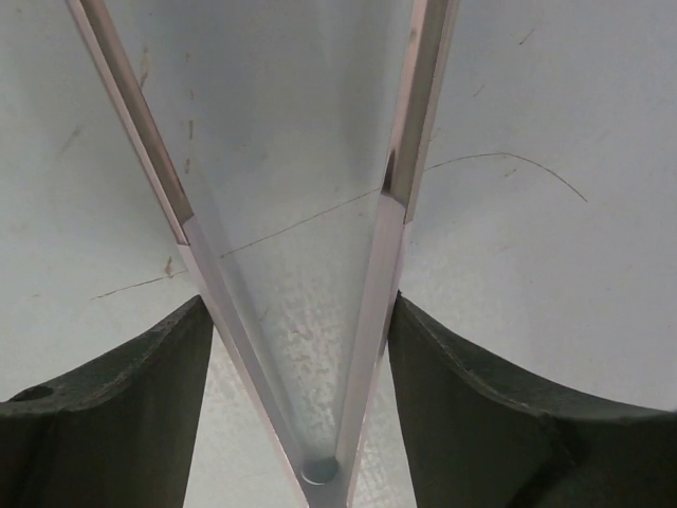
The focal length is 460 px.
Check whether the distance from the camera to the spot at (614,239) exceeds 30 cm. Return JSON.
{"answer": false}
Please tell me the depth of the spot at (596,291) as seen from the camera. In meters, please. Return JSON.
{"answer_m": 0.174}
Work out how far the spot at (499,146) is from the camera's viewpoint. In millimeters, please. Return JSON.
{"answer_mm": 143}
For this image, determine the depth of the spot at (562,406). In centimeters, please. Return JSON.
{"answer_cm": 6.8}
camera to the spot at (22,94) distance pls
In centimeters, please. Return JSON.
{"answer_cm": 11.9}
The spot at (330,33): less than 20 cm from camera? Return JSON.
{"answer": true}
